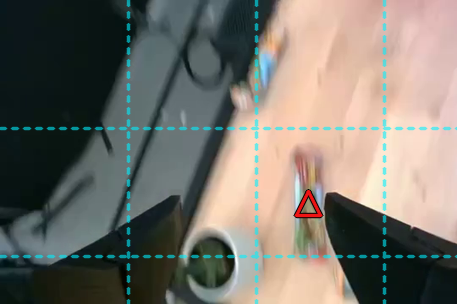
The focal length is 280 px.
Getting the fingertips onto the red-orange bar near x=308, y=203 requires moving 8.6 centimetres to the right, 10.8 centimetres down and 18.6 centimetres forward.
